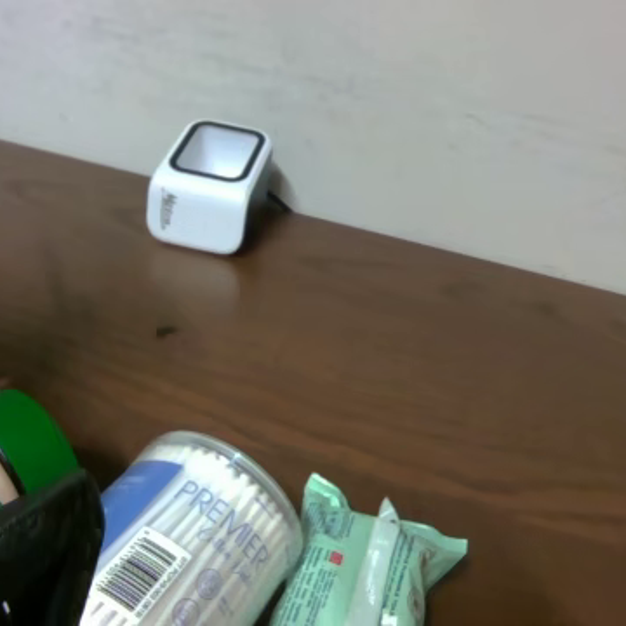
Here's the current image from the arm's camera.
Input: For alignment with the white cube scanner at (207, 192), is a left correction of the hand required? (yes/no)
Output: yes
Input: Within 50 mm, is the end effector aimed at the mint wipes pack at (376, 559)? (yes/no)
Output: no
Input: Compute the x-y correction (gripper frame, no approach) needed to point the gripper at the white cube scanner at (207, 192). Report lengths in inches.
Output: 5.8 in left, 1.5 in down
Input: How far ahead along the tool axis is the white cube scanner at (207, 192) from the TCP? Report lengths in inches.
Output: 16.3 in
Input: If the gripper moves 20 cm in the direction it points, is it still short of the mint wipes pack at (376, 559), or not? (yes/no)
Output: no
